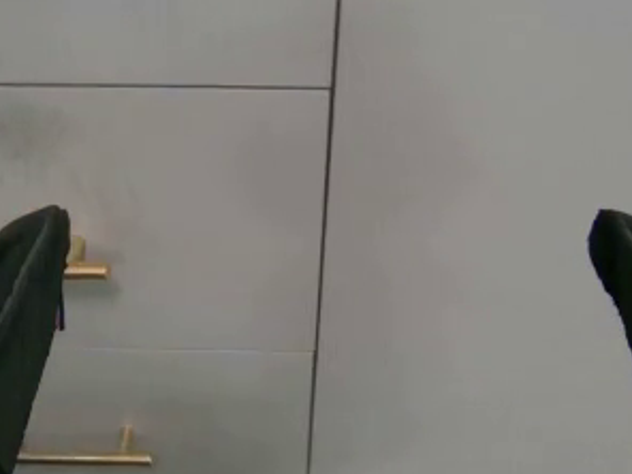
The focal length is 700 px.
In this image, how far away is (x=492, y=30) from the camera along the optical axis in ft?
1.22

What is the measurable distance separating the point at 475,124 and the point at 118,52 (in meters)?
0.21

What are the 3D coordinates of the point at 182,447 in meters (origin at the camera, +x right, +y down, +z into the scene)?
(-0.129, 0.201, 0.659)

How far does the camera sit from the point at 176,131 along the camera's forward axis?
1.317 feet

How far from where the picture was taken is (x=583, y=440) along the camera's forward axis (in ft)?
2.30

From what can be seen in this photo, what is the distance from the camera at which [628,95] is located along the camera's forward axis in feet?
1.33

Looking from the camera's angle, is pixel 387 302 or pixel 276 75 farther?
pixel 387 302

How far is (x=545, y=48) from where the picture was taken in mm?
381

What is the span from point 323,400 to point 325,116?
30.3 centimetres

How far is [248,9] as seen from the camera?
35.2cm

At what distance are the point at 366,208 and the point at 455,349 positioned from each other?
0.18 metres

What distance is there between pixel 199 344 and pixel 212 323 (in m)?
0.03

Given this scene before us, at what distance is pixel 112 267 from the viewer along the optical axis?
476 mm

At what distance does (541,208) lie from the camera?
46.6cm

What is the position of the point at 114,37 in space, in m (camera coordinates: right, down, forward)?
(-0.105, -0.104, 0.357)

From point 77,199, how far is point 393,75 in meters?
0.21

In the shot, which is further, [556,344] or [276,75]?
[556,344]

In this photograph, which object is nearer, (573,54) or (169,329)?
(573,54)

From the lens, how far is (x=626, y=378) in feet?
2.04

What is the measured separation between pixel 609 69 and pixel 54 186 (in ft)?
1.08

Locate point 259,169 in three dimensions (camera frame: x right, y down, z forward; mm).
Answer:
(-36, -41, 426)
